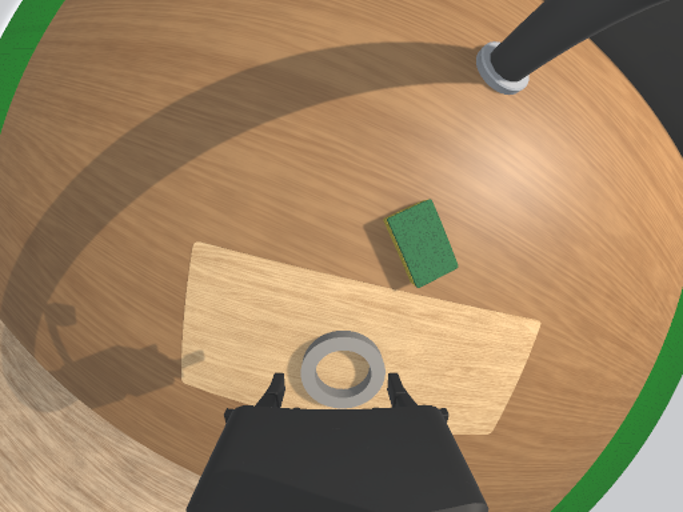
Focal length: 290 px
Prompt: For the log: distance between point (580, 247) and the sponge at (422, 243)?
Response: 32.0cm.

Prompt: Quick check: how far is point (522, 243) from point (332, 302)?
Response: 29.4cm.

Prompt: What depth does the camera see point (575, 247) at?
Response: 38.4cm.

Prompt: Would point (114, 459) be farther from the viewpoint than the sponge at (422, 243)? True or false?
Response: True.

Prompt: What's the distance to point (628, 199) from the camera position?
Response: 37.8cm.

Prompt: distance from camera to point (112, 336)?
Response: 37.9cm.

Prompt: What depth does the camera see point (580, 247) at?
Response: 38.5cm.

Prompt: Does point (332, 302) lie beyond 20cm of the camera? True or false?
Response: True.

